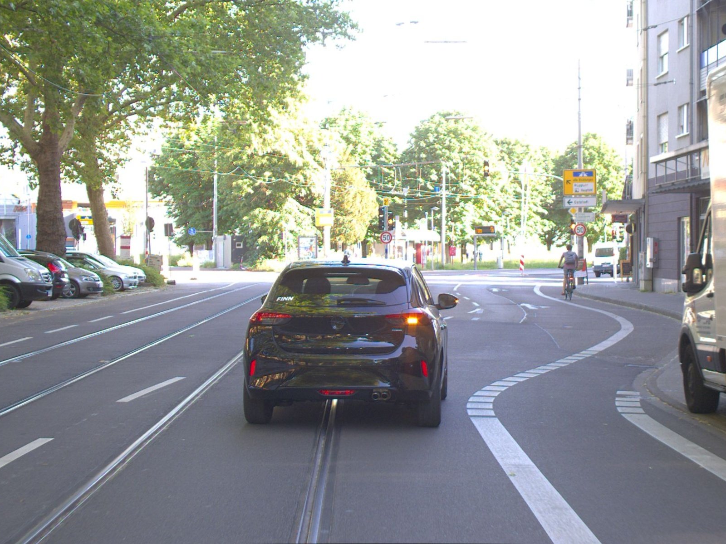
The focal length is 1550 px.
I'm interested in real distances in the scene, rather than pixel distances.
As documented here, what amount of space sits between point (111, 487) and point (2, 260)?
32.5 metres

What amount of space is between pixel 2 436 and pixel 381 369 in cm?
314

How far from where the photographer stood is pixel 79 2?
36.0 metres

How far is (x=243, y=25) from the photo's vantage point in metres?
62.3

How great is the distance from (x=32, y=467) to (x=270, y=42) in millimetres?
53287

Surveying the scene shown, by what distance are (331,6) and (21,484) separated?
166ft

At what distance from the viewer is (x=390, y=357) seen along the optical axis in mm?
12523

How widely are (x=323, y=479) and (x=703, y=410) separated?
227 inches

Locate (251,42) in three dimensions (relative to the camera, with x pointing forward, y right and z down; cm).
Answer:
(6352, -457, -931)

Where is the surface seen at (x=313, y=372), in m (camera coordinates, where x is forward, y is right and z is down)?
(12.43, -0.39, 0.80)

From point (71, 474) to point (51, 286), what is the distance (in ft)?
104

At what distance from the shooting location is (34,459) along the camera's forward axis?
37.0 feet

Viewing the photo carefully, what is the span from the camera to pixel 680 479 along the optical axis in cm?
1068

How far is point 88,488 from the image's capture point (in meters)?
10.0

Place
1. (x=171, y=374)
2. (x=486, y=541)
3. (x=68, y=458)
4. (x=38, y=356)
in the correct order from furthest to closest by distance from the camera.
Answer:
(x=38, y=356)
(x=171, y=374)
(x=68, y=458)
(x=486, y=541)

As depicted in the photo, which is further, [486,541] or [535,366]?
[535,366]

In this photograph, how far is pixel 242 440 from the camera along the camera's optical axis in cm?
1247

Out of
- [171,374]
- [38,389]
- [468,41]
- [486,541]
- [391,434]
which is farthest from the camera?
[468,41]

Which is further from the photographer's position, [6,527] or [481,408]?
[481,408]

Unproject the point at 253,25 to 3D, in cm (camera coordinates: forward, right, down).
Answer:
(6267, -440, -988)

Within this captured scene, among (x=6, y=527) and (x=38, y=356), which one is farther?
(x=38, y=356)

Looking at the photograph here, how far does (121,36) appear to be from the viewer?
142ft

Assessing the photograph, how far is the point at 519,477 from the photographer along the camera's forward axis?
34.6 feet
